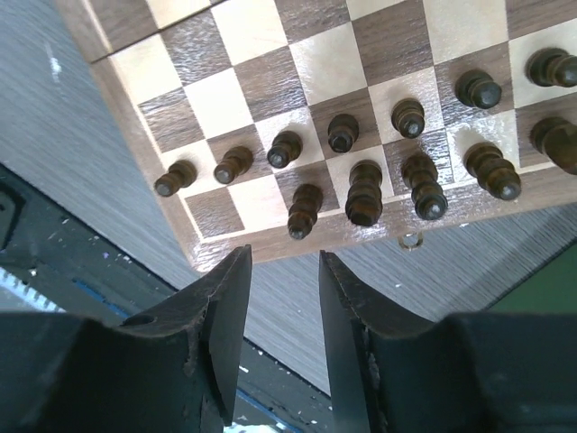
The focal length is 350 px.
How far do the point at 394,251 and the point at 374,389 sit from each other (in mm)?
182

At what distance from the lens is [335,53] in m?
0.165

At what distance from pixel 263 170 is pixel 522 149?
130mm

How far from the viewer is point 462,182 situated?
18.1 cm

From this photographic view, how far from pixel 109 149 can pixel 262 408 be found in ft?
0.875

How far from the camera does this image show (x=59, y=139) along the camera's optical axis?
248mm

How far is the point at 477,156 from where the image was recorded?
163 millimetres

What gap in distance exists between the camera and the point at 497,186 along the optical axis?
5.56 inches

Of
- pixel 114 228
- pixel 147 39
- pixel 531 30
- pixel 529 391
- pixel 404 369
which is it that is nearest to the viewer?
pixel 529 391

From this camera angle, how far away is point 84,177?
25.9cm

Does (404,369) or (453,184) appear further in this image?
(453,184)

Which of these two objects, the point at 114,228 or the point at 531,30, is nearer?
the point at 531,30

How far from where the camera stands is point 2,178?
10.80 inches

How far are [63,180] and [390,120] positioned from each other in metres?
0.240

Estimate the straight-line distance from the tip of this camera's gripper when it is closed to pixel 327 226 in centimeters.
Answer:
6.5

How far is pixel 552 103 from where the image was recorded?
15.6cm

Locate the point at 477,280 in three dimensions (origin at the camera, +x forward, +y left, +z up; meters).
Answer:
(0.231, -0.124, -0.043)

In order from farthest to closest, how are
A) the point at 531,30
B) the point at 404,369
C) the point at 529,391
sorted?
the point at 531,30 → the point at 404,369 → the point at 529,391

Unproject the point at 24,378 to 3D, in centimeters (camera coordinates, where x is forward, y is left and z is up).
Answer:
(3.1, 2.3, -1.4)

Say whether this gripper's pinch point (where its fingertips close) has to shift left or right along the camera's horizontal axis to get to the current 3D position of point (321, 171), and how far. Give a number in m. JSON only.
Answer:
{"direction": "right", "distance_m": 0.020}

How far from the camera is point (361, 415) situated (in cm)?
7.4

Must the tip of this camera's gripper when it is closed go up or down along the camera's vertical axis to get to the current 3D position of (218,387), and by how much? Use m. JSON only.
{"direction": "down", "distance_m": 0.024}

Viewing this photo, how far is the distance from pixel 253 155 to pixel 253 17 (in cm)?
6.8

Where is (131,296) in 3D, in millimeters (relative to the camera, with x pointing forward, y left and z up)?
(304, 138, -70)

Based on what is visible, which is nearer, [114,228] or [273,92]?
[273,92]

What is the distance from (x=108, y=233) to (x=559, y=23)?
303mm

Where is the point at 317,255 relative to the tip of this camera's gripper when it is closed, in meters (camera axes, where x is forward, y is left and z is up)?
(0.098, -0.022, -0.010)
